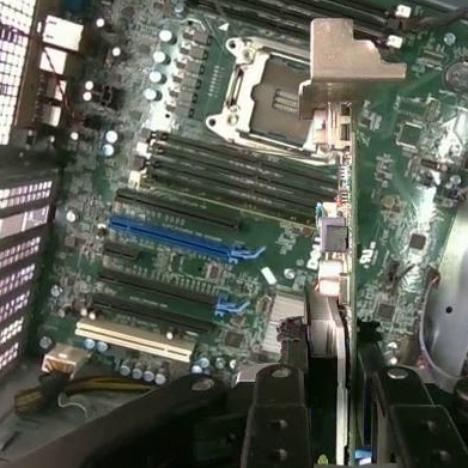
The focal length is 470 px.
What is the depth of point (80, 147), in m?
0.334
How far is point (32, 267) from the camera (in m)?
0.329
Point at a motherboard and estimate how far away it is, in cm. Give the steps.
Position in the image: (199, 186)
Edges: (57, 128), (449, 230)
Size in the image = √((449 - 57)² + (230 - 128)²) = 405 px
Physical size ≈ 29.0 cm
Distance = focal length × physical size / size in the image = 470 × 29.0 / 405 = 33.7 cm
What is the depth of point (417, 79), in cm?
33.6
